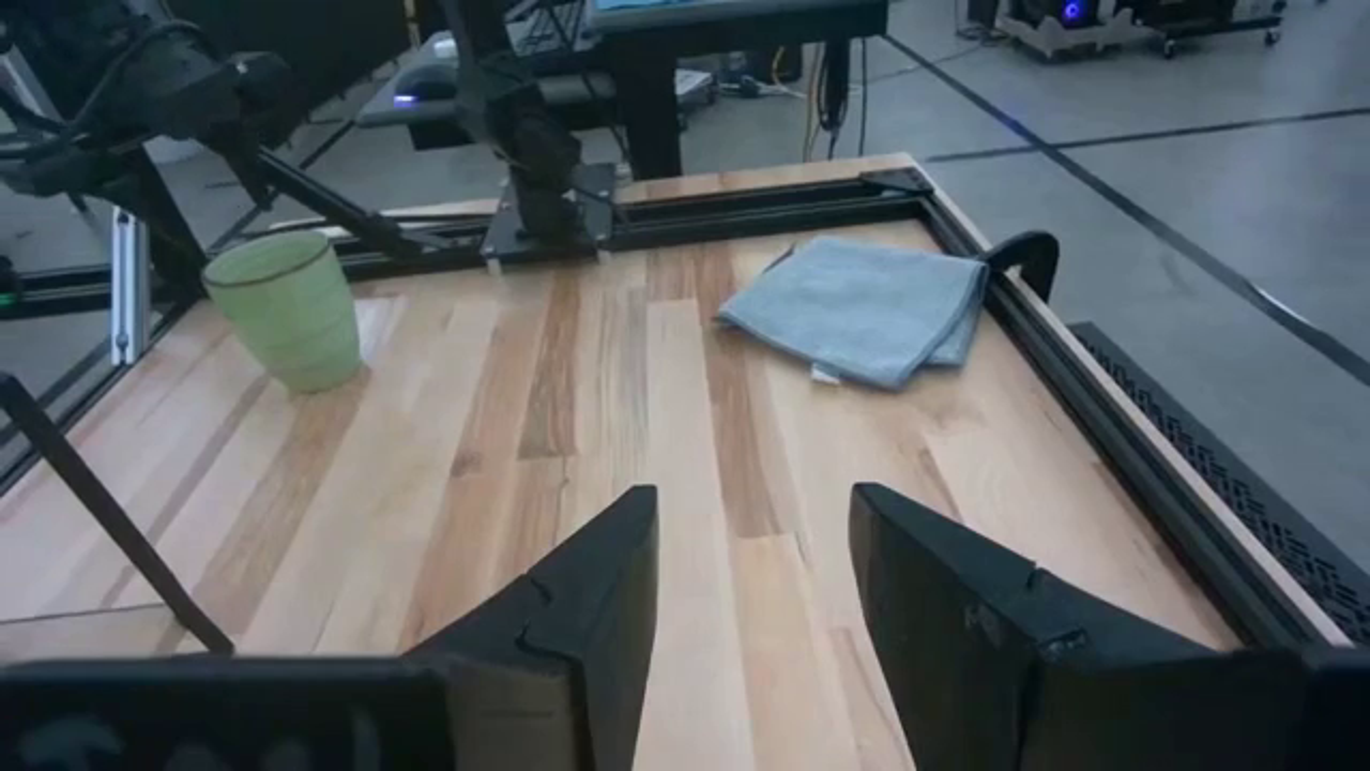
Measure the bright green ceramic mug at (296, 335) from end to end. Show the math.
True span ≈ 12.0 cm
Endpoints: (258, 240), (318, 389)
Span in pixels = √((318 - 258)² + (389 - 240)²) = 161 px
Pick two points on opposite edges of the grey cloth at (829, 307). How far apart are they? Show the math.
True span ≈ 18.0 cm
Endpoints: (739, 292), (973, 331)
Span in pixels = √((973 - 739)² + (331 - 292)²) = 237 px
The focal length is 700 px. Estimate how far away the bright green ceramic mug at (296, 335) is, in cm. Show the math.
Depth = focal length × true span / span in pixels = 700 × 12.0 / 161 = 52.2 cm
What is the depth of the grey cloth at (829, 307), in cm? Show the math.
Depth = focal length × true span / span in pixels = 700 × 18.0 / 237 = 53.2 cm
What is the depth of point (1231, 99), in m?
3.08
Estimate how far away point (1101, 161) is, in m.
2.74
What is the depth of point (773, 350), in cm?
53.0
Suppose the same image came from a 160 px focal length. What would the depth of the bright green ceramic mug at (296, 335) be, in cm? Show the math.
Depth = focal length × true span / span in pixels = 160 × 12.0 / 161 = 11.9 cm
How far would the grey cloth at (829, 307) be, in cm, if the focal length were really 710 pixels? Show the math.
Depth = focal length × true span / span in pixels = 710 × 18.0 / 237 = 53.9 cm
